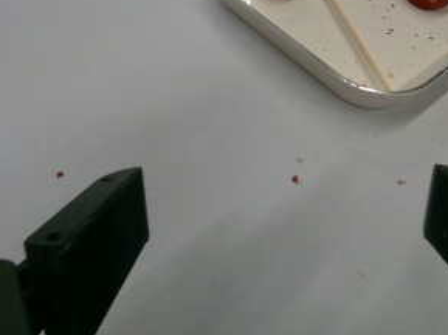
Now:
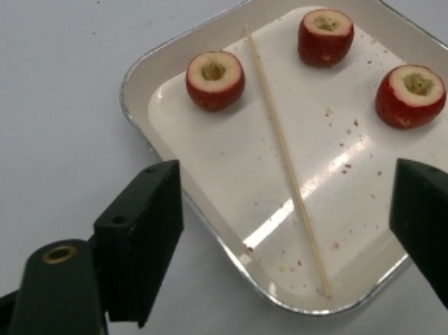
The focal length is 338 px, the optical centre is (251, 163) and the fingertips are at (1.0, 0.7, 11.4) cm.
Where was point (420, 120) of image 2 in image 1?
out of view
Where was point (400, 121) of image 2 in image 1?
out of view
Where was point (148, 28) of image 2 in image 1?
out of view
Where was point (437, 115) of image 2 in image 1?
out of view
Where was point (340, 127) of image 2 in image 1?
[381, 8]
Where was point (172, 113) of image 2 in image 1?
out of view
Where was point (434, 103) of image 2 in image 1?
out of view
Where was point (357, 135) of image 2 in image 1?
[395, 13]
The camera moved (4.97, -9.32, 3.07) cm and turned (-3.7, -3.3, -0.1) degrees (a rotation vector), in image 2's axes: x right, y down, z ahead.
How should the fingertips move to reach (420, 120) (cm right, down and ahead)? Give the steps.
Match in image 1: out of view, so can't triangulate
Depth by eye: about 15.6 cm
Right of the camera = (x - centre x) * depth / focal length = (420 - 251) * 15.6 / 338 = 7.8 cm
Down from the camera = (y - centre y) * depth / focal length = (120 - 163) * 15.6 / 338 = -2.0 cm
Offset = (right, down, depth) - fingertips = (7.8, -2.0, 15.6) - (1.0, 0.7, 11.4) = (6.8, -2.7, 4.2) cm
Between the fingers? no
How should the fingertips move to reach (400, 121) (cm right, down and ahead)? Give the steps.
Match in image 1: out of view, so can't triangulate
Depth by eye: about 15.9 cm
Right of the camera = (x - centre x) * depth / focal length = (400 - 251) * 15.9 / 338 = 7.0 cm
Down from the camera = (y - centre y) * depth / focal length = (121 - 163) * 15.9 / 338 = -2.0 cm
Offset = (right, down, depth) - fingertips = (7.0, -2.0, 15.9) - (1.0, 0.7, 11.4) = (6.0, -2.7, 4.5) cm
Between the fingers? no
